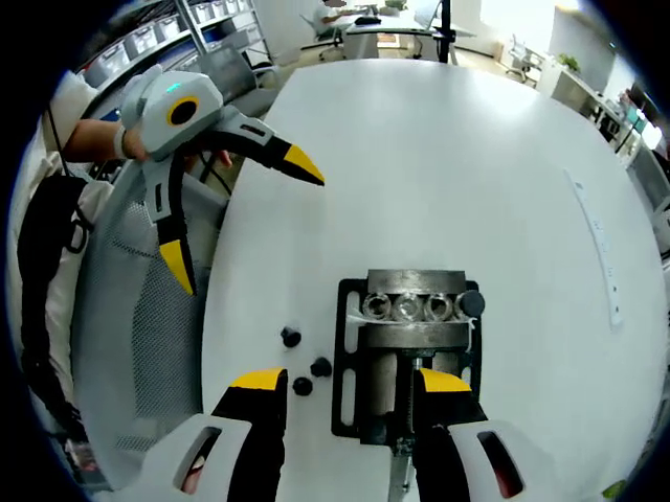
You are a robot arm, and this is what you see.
**Question:** Tell me how far into the scene the spot at 278,380 sits, measured from the camera. Give it in centimeters.
**Answer:** about 8.8 cm

**Question:** How far back from the lens is the spot at 263,105 (centimeters)?
**Answer:** about 101.8 cm

**Question:** Looking at this photo, what's the depth of the spot at 416,215 (centimeters)?
**Answer:** about 23.0 cm

